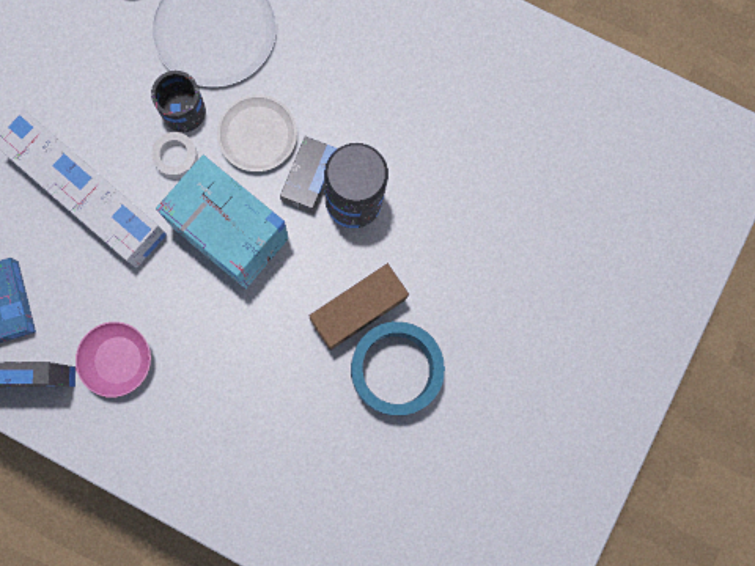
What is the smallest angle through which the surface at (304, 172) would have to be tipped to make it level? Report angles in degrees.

approximately 0 degrees

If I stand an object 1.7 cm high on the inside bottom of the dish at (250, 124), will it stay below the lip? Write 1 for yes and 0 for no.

0

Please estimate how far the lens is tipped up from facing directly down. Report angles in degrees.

approximately 9 degrees

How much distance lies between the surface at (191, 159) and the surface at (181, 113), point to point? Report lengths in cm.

approximately 5.7 cm

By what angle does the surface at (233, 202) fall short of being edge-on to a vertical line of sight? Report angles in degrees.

approximately 90 degrees

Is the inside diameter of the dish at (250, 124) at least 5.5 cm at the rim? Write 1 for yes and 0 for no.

1

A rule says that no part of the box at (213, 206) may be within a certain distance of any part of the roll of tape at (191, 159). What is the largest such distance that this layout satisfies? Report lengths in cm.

approximately 2.5 cm

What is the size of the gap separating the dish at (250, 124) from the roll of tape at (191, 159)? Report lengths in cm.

approximately 2.7 cm

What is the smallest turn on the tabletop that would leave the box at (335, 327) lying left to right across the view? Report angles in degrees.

approximately 34 degrees

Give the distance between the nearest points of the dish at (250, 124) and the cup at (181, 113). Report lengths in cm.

approximately 2.1 cm

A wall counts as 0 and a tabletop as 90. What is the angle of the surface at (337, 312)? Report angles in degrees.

approximately 90 degrees

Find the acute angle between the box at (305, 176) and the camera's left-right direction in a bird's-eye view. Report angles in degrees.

approximately 69 degrees

